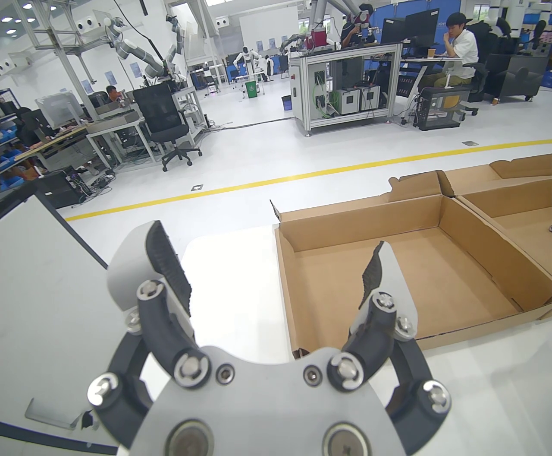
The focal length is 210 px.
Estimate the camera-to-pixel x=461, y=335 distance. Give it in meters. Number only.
0.2

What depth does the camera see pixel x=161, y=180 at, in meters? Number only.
2.7

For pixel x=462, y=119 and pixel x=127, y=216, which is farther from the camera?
pixel x=462, y=119

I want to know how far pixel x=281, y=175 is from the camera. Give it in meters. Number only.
2.2

